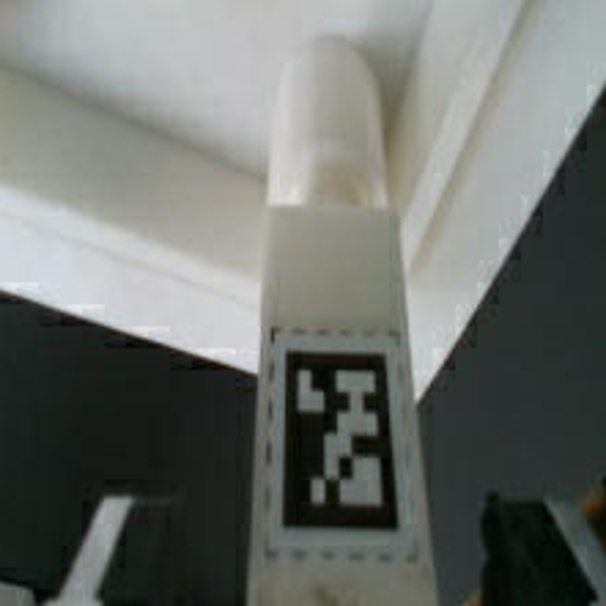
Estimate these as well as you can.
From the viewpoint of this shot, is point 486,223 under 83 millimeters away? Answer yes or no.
no
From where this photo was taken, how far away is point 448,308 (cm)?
approx. 13.1 centimeters
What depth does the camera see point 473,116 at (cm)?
approx. 10.1 centimeters
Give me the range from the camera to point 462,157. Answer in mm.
approx. 106 millimeters
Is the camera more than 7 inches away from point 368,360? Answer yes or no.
no
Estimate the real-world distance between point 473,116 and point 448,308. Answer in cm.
approx. 3.9 centimeters
